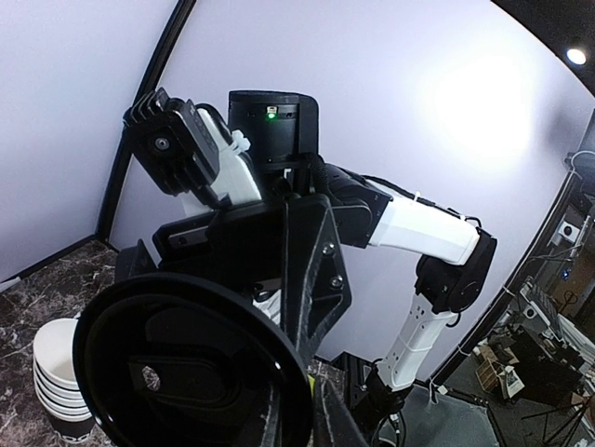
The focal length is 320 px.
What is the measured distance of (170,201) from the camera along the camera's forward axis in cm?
74.3

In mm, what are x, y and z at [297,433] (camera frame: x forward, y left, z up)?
(82, -2, -63)

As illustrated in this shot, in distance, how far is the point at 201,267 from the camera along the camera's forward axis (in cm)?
18.9

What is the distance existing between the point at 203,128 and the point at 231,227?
0.056 meters

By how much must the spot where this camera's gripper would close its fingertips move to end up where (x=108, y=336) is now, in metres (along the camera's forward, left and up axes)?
(0.004, 0.067, 0.014)

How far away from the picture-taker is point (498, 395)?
2.324 metres

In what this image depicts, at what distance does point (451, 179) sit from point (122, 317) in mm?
688

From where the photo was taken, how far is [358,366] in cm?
75.6

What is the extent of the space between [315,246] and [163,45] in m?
0.709

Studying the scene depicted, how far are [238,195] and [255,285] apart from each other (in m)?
0.056

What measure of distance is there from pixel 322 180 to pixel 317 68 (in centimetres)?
46.2

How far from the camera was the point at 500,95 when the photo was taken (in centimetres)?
56.1

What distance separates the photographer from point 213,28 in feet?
2.031

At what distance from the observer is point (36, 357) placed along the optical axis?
0.223 metres

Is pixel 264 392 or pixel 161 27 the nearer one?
pixel 264 392

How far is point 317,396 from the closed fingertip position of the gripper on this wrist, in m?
0.015

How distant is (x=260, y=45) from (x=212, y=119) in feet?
1.839

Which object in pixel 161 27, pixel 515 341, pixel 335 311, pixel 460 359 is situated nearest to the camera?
pixel 335 311

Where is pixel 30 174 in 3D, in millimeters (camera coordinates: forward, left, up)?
(439, 469, 90)

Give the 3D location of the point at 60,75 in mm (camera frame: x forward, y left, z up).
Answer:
(406, 390, 253)

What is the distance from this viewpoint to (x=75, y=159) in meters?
0.555

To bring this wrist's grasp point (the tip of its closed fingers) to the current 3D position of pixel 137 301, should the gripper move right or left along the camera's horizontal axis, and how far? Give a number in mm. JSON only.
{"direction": "left", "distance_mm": 51}

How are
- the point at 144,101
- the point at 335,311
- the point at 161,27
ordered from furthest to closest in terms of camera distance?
the point at 161,27 > the point at 335,311 > the point at 144,101

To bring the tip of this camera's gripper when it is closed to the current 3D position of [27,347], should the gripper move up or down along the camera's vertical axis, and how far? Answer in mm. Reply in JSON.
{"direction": "down", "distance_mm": 144}

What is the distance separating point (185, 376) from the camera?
0.344ft

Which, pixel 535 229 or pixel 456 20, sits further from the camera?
pixel 535 229

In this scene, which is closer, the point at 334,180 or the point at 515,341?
the point at 334,180
